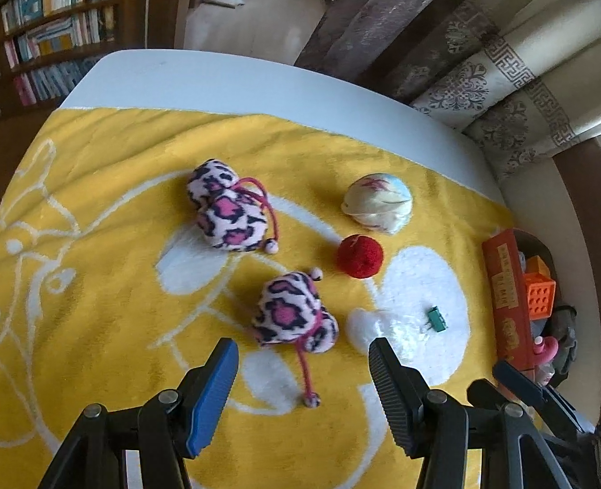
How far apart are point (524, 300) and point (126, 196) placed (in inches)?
18.01

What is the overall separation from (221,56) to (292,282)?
0.38m

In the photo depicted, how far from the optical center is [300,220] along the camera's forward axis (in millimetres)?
257

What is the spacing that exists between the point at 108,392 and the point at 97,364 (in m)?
0.02

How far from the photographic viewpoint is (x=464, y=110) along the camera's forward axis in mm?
418

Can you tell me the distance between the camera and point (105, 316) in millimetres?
166

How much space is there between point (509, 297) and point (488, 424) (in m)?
0.32

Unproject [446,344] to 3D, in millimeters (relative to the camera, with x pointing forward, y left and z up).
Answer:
(256, -161, -106)

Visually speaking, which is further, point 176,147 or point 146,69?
point 146,69

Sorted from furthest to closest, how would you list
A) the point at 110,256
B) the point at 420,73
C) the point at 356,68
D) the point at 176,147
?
the point at 356,68
the point at 420,73
the point at 176,147
the point at 110,256

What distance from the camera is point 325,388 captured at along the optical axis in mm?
200

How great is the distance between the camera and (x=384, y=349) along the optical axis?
10.2 cm

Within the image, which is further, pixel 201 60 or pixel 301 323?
pixel 201 60

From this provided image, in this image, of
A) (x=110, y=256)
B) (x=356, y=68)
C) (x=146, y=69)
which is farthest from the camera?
(x=356, y=68)

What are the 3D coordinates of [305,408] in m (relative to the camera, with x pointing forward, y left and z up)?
(0.187, -0.004, -0.128)

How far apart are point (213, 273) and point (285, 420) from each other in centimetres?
12.9

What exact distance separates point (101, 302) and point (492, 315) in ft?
1.45

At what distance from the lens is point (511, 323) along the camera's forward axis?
0.888ft

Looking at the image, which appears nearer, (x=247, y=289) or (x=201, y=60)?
(x=247, y=289)

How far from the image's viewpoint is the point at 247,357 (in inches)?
7.57

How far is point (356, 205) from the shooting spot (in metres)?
0.24

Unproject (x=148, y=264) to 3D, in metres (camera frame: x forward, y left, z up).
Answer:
(0.195, 0.121, -0.013)

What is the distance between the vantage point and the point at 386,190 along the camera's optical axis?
0.23 m
